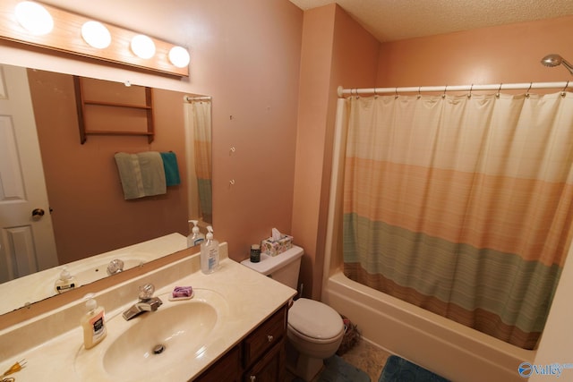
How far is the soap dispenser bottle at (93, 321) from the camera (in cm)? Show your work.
Edge pixels: (90, 294), (95, 346)
Physical span ≈ 18.0 cm
Span in pixels = √((95 - 90)² + (346 - 294)²) = 52 px
Focal length ≈ 260 px
Depth = focal length × physical span / span in pixels = 260 × 18.0 / 52 = 90.0 cm
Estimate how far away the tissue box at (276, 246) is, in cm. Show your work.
Edge pixels: (261, 248), (292, 242)
Physical span ≈ 22.6 cm
Span in pixels = √((292 - 261)² + (248 - 242)²) = 32 px
Depth = focal length × physical span / span in pixels = 260 × 22.6 / 32 = 183.6 cm
